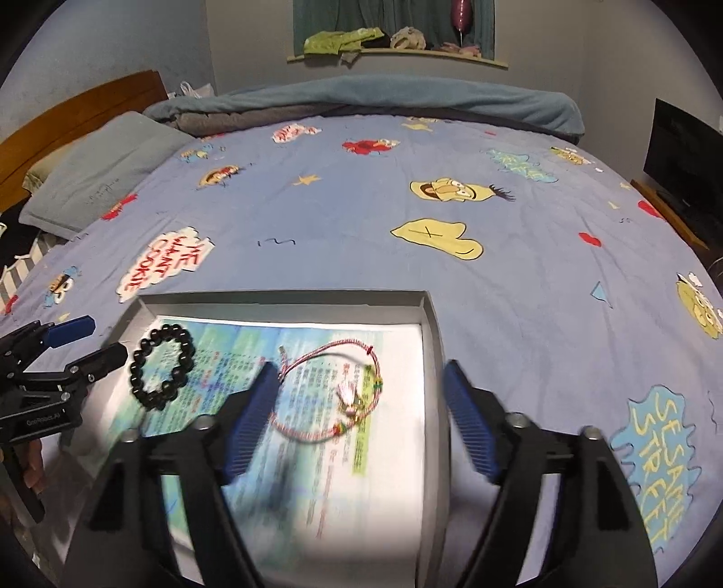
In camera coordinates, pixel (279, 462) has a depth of 0.146 m.
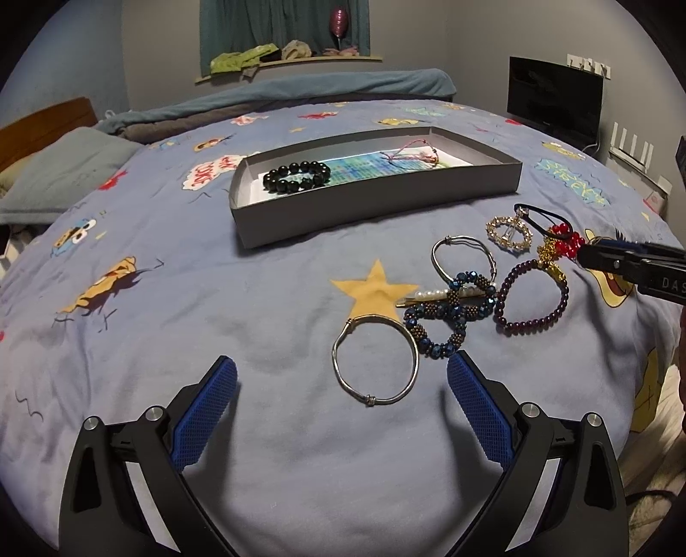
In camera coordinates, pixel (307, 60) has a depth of 1.625 m.
